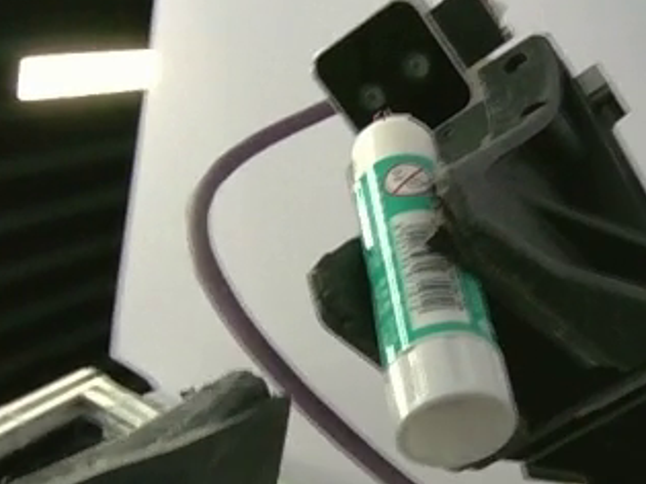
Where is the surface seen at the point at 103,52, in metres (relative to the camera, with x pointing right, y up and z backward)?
(-0.796, 0.709, -3.595)

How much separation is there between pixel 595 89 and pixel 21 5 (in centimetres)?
332.3

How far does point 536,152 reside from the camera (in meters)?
0.209

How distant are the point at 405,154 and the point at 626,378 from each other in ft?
0.251

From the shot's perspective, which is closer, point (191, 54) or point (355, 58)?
point (355, 58)

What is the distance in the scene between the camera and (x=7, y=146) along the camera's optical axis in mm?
3457

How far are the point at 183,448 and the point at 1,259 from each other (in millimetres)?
3683

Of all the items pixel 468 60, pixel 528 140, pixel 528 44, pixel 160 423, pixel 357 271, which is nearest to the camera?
pixel 160 423

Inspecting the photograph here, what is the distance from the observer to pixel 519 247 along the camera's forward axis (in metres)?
0.153

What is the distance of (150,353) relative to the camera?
970mm

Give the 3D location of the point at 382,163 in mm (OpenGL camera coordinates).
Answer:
(12, 15, -178)

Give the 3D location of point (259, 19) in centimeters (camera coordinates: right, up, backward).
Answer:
(-5.0, 18.9, -79.2)

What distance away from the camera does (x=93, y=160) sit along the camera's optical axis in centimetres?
372.6

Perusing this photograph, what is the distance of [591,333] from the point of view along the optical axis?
175 millimetres

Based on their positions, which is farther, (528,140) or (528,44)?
(528,44)

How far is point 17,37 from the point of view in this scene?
10.938ft

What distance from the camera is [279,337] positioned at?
2.846 ft

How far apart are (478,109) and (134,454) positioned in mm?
184

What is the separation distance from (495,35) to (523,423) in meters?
0.135

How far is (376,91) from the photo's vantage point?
11.61 inches

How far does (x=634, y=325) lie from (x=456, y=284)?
0.051 m

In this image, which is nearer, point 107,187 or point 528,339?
point 528,339

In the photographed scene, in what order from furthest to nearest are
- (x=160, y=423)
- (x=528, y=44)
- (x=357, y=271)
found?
(x=528, y=44) > (x=357, y=271) > (x=160, y=423)
